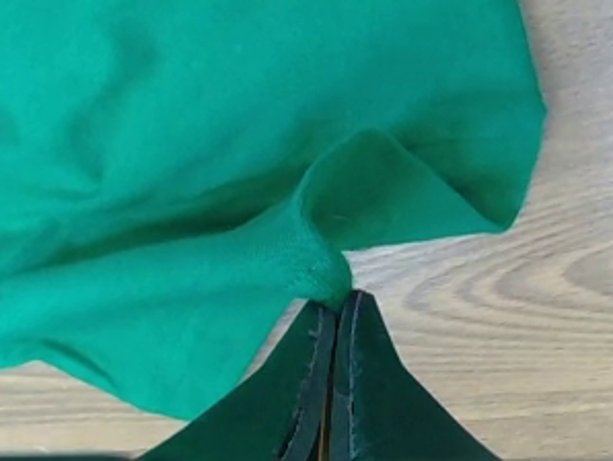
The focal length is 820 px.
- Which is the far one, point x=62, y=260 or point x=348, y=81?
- Point x=62, y=260.
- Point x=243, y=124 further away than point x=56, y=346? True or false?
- False.
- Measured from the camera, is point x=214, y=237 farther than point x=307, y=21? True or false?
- True.
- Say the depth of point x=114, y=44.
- Roughly 8.9 inches.
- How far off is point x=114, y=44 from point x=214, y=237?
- Roughly 2.4 inches.
